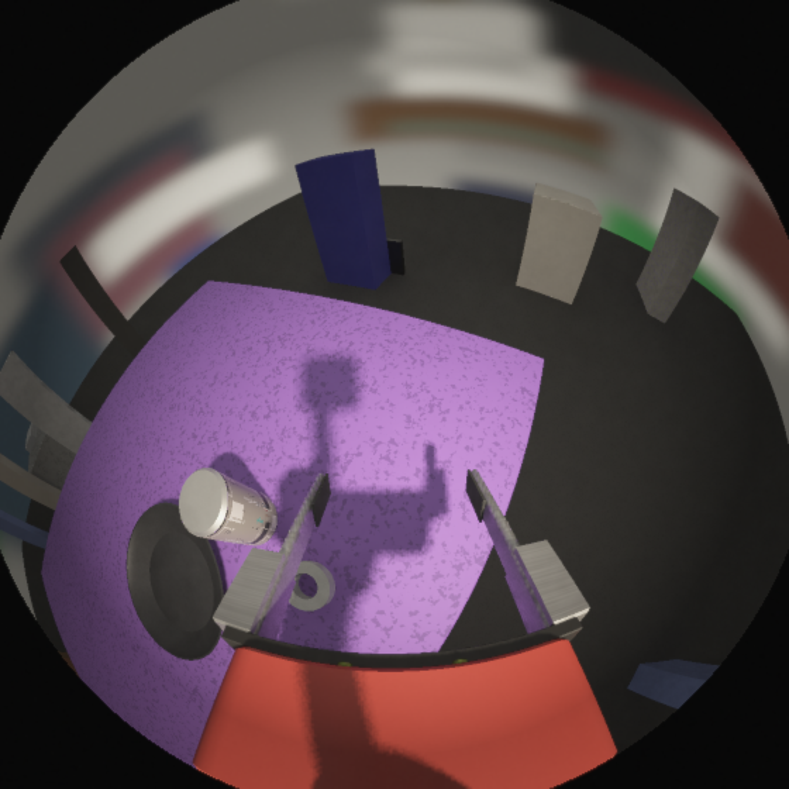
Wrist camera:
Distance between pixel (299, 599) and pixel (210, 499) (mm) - 146 millimeters
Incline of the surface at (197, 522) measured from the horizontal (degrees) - 0 deg
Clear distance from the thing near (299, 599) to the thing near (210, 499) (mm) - 46 millimeters
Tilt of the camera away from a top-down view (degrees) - 33 deg
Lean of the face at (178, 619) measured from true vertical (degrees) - 88 deg
